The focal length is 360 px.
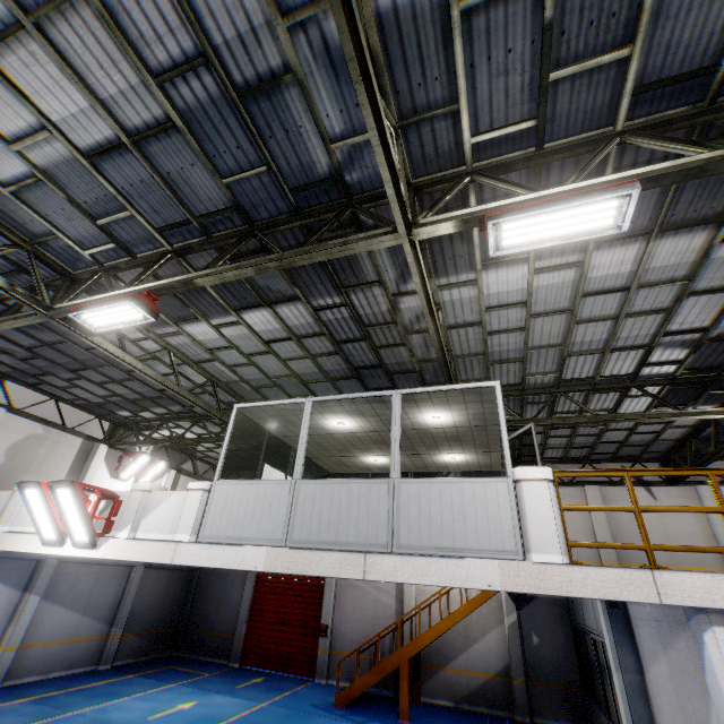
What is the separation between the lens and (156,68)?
4621 millimetres

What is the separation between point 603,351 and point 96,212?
11450mm

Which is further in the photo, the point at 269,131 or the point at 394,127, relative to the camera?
the point at 269,131

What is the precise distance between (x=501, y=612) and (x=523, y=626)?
84cm

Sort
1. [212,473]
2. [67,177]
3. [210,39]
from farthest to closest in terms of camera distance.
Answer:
[212,473]
[67,177]
[210,39]

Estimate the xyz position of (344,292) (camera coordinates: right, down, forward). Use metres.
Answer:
(-0.38, -1.52, 7.89)

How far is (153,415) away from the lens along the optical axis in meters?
15.5

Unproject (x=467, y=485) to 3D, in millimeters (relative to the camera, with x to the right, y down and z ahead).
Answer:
(1777, 2081, 6082)

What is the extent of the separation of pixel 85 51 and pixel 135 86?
568mm

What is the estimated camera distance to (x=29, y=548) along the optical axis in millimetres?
8484

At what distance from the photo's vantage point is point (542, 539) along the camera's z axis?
5.38 meters

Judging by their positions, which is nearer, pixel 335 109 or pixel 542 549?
pixel 335 109

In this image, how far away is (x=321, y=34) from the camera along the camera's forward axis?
421cm

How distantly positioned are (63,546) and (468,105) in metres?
11.6

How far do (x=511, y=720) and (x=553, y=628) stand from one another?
335 cm

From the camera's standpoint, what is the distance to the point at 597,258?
264 inches

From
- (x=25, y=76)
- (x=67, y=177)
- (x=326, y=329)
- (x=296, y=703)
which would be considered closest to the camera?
(x=25, y=76)

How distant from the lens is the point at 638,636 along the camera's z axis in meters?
6.93

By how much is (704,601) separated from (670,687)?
2602 millimetres

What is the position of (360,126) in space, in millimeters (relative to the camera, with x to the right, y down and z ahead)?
(-24, -3283, 5039)

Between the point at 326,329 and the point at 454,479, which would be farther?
the point at 326,329

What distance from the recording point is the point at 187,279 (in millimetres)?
6383

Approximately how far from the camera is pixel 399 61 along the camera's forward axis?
14.4 ft
